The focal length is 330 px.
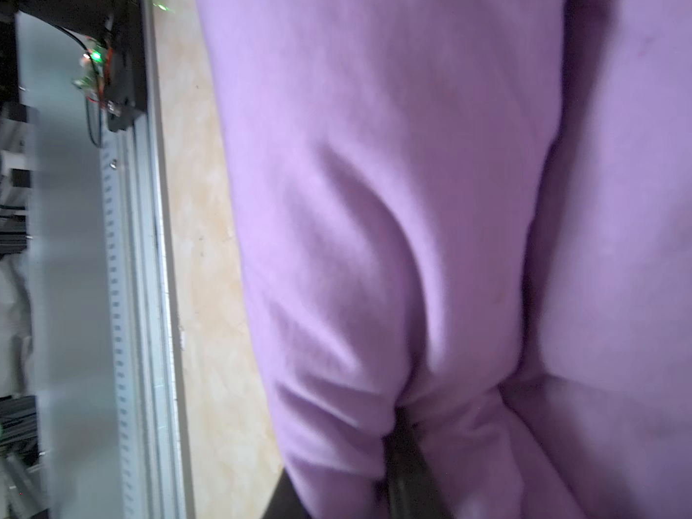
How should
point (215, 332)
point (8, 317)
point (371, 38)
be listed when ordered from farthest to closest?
1. point (8, 317)
2. point (215, 332)
3. point (371, 38)

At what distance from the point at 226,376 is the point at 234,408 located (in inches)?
0.76

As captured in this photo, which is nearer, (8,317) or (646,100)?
(646,100)

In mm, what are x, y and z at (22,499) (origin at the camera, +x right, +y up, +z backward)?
(-613, -423, -639)

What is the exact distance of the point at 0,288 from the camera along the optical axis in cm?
84.5

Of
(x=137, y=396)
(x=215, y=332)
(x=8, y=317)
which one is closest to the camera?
(x=215, y=332)

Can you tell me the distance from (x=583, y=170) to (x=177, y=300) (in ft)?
0.894

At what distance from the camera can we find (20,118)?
59.3 centimetres

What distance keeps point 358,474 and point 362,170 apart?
5.2cm

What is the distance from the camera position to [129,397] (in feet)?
1.037

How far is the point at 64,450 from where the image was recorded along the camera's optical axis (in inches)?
19.15

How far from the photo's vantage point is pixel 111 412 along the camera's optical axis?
351mm

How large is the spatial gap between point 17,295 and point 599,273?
3.939ft

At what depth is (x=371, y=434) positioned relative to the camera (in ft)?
0.214

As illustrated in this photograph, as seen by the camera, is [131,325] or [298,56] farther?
[131,325]

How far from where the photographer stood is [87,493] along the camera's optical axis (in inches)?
16.28

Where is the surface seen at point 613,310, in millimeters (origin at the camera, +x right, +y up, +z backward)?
(51, -9, -63)

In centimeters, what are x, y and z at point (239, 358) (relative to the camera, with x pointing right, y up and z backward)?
(-6.7, -5.7, -20.9)

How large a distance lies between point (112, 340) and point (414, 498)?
384 mm

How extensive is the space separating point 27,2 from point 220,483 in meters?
0.362

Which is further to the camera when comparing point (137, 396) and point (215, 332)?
point (137, 396)

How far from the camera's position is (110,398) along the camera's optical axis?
353 mm

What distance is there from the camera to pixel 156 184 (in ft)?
0.884
